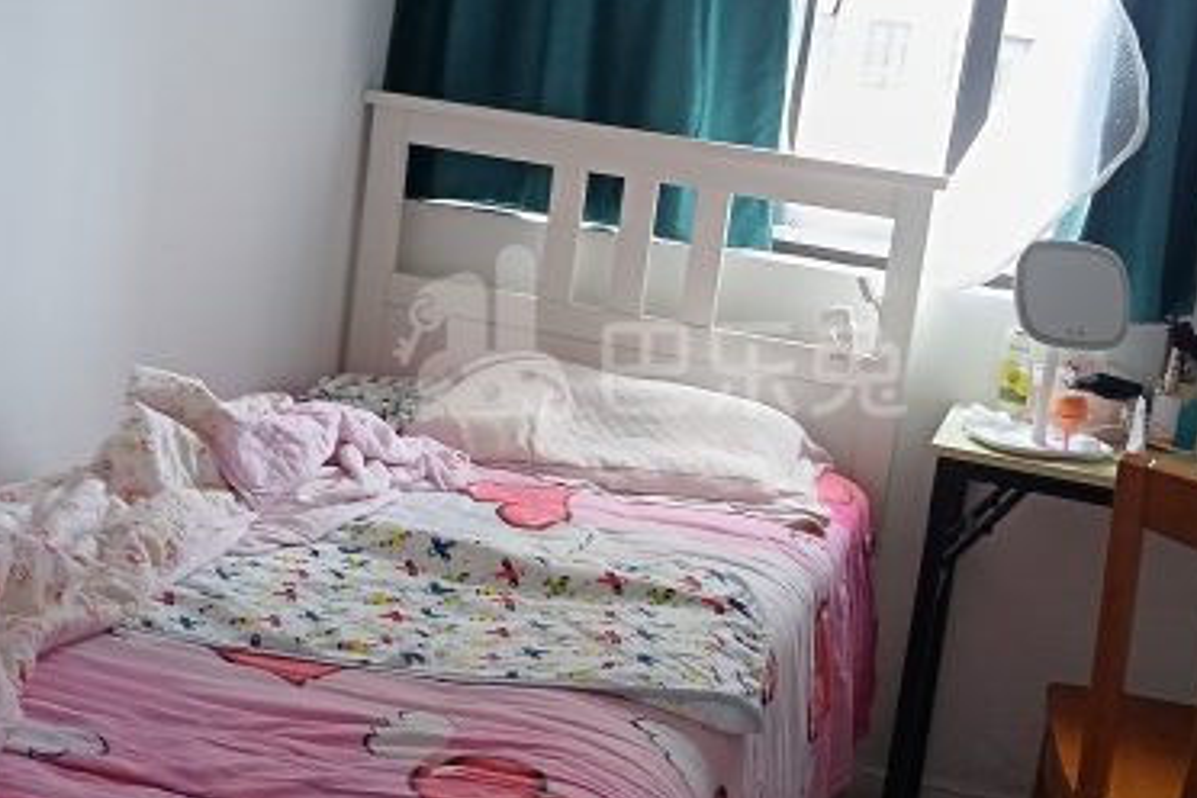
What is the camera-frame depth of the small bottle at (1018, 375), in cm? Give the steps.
Edges: (1020, 331), (1011, 409)
Actual span across the line of sight: about 12.8 cm
Apparent span = sqrt((1020 - 1011)^2 + (409 - 331)^2) = 79 px
Focal length: about 1780 px
Depth = focal length * actual span / apparent span = 1780 * 12.8 / 79 = 288.4 cm
